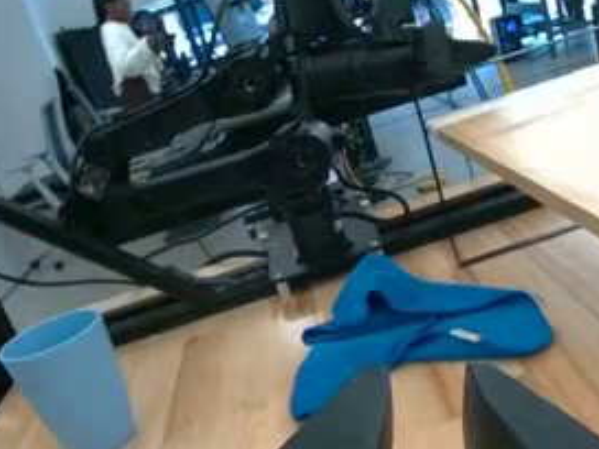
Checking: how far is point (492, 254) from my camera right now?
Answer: about 27.2 inches
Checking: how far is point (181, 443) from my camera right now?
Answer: about 21.6 inches
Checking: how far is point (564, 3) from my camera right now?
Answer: about 145.8 inches
